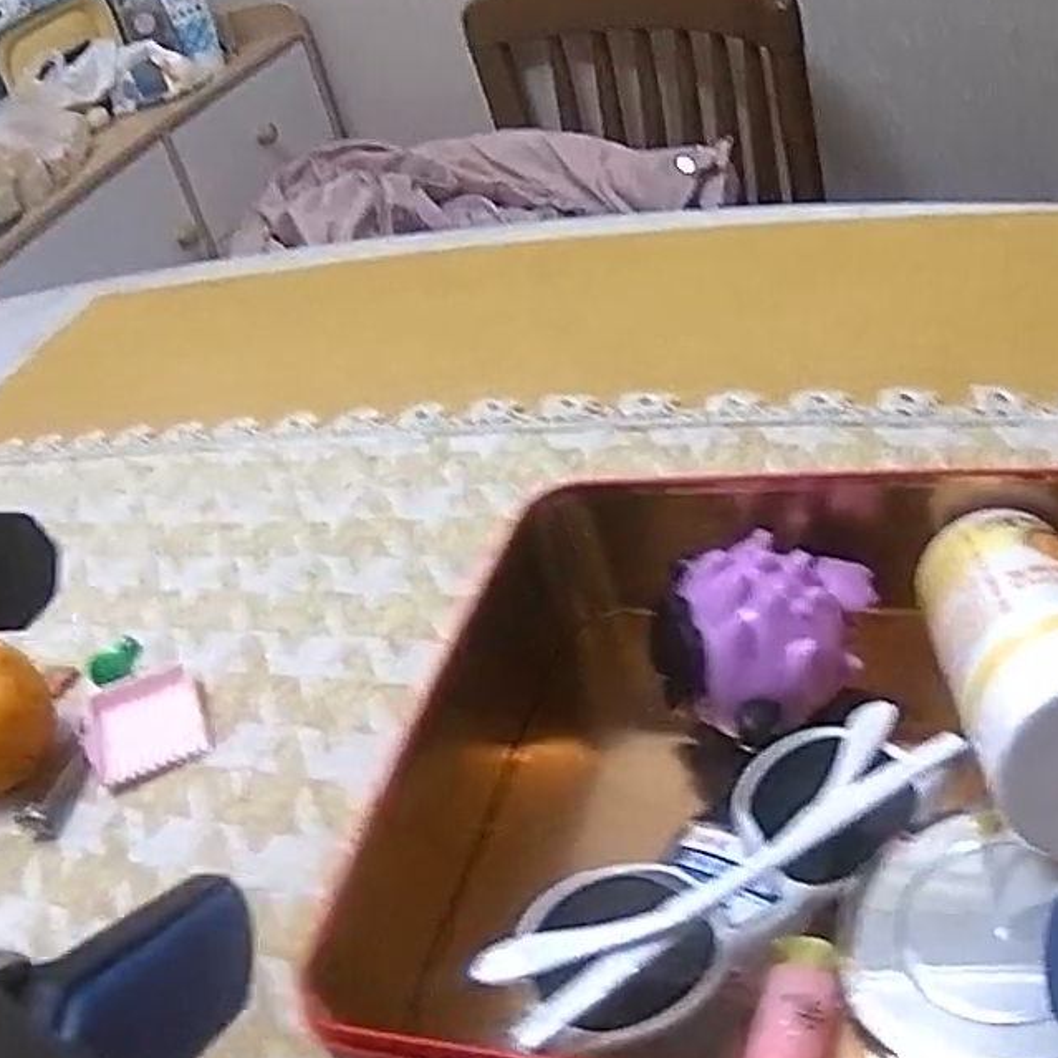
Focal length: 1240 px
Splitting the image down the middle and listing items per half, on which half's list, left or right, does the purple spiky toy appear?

right

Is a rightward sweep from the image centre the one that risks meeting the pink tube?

yes

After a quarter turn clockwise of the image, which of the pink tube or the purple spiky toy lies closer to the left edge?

the pink tube

